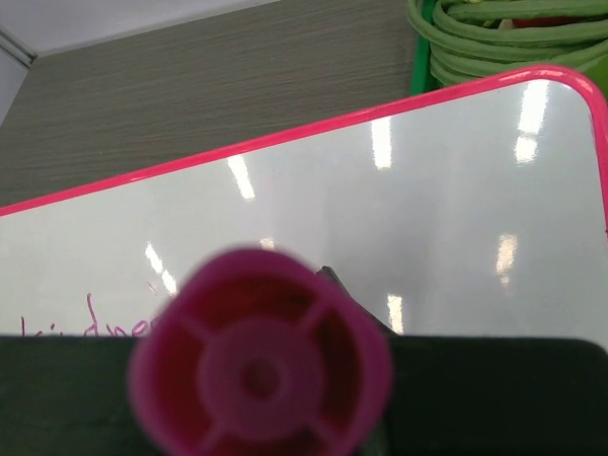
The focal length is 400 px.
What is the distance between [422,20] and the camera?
0.991 ft

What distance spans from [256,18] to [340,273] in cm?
45.8

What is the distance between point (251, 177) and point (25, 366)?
0.173m

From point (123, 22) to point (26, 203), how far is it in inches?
20.86

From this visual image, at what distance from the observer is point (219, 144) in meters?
0.468

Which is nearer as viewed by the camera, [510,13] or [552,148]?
[552,148]

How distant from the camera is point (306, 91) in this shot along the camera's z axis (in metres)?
0.448

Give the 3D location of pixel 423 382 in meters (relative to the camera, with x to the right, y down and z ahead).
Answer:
(0.011, 0.014, 0.036)

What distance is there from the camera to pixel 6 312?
287 millimetres

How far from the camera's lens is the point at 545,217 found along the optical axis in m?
0.170

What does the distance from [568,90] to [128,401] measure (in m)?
0.188

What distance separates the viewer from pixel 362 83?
0.424 m

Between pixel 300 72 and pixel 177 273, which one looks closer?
pixel 177 273

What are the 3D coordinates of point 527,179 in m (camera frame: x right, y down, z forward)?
(0.096, -0.021, 0.169)

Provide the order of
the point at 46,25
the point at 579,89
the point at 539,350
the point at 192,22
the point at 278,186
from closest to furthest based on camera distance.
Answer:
the point at 539,350 < the point at 579,89 < the point at 278,186 < the point at 192,22 < the point at 46,25

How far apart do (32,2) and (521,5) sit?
75.2 centimetres

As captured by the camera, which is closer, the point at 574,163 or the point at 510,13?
the point at 574,163

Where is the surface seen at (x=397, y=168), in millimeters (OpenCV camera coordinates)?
(43, -27, 183)

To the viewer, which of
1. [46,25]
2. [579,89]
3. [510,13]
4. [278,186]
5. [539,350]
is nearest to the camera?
[539,350]

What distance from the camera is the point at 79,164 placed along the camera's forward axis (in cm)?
55.6

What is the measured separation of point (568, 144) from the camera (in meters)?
0.162

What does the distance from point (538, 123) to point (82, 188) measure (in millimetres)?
249

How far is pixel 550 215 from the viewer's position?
6.66 inches
